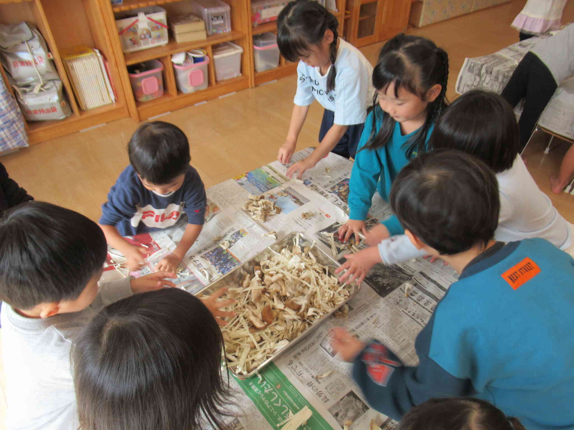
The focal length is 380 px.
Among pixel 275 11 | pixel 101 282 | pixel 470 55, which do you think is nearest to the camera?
pixel 101 282

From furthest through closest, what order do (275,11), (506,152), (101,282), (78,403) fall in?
(275,11) > (101,282) > (506,152) > (78,403)

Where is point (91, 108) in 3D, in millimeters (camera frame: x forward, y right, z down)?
(2537, -1312, -714)

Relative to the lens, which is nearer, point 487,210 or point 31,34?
point 487,210

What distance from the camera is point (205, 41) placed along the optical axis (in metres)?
2.64

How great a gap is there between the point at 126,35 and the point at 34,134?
0.84 metres

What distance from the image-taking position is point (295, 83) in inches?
121

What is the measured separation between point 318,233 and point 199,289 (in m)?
0.40

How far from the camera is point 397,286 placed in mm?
1024

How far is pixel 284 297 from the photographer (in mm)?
1004

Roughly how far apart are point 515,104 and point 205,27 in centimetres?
206

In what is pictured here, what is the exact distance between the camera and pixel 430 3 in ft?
12.9

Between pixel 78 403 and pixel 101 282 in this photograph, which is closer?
pixel 78 403

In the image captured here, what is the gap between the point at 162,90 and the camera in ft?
8.80

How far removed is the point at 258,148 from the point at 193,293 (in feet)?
4.93

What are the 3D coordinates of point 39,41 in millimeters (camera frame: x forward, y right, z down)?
(2164, -1417, -994)

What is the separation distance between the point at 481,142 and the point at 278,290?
0.60m

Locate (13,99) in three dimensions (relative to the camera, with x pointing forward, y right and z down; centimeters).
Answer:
(212, -154, -65)

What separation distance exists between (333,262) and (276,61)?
2.47 metres

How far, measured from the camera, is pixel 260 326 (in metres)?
0.92

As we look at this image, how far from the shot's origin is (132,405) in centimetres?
54

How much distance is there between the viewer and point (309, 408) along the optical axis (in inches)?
30.8

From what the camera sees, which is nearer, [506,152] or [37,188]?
[506,152]
